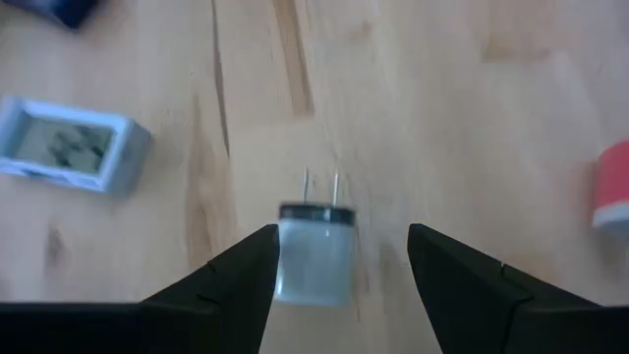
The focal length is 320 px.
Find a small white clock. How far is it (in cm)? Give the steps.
Position in the image: (75, 147)
Edge pixels: (65, 185), (78, 109)
Size in the image = √((78 − 65)² + (185 − 109)²) = 77 px
Physical size ≈ 3.4 cm
Distance from the camera = focal length × physical size ÷ size in the image = 320 × 3.4 ÷ 77 = 14.1 cm
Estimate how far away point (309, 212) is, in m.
0.115
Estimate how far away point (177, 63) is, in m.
0.164
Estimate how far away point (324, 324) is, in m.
0.121
